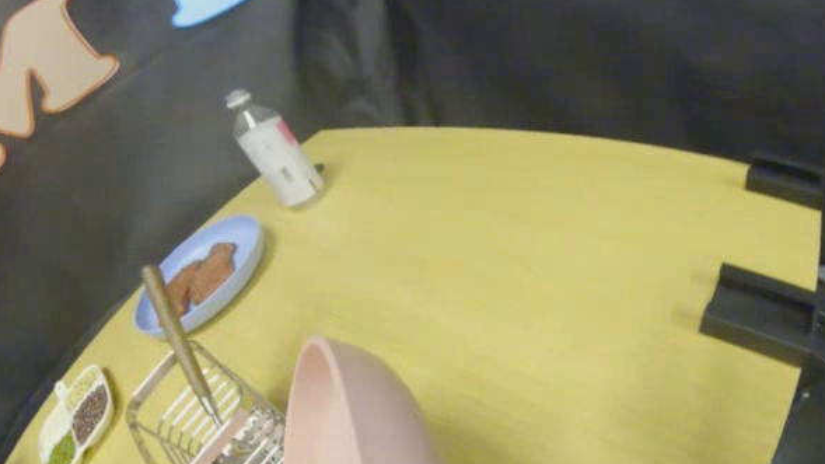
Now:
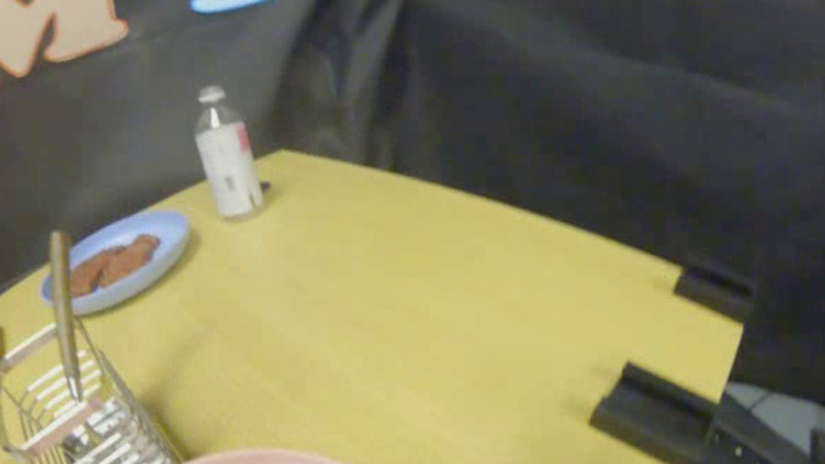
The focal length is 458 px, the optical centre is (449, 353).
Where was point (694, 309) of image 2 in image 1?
[769, 201]
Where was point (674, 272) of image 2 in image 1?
[741, 169]
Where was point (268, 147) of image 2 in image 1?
[308, 132]
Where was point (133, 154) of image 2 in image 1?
[176, 174]
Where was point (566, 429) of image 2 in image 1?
[680, 340]
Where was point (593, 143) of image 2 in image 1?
[620, 57]
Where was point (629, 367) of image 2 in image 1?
[725, 269]
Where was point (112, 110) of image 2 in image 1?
[137, 141]
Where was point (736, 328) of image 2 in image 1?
[814, 215]
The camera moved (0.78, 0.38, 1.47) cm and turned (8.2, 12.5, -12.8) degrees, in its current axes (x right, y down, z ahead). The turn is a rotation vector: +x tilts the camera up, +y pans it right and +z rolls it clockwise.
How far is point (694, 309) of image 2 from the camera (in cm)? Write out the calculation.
In image 1: (769, 201)
Lens distortion: too large to triangulate
Estimated depth ≈ 38.3 cm
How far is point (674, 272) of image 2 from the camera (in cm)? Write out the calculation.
In image 1: (741, 169)
Lens distortion: too large to triangulate
Estimated depth ≈ 43.2 cm
